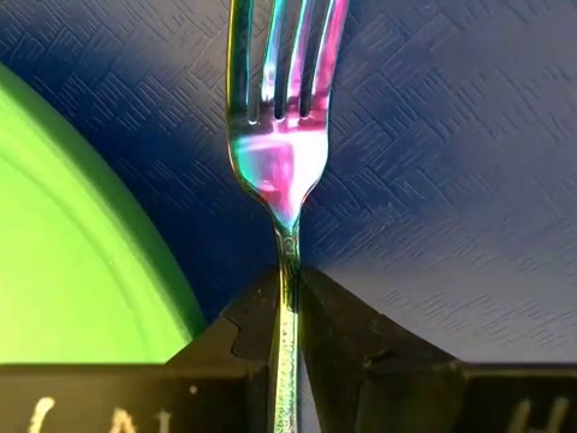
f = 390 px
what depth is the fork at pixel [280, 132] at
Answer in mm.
97 mm
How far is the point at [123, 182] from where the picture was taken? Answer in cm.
11.3 cm
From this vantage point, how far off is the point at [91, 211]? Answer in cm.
10.8 cm
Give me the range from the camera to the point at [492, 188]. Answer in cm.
10.0 cm
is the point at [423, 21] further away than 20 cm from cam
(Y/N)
N
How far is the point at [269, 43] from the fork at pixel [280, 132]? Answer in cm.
2.1 cm
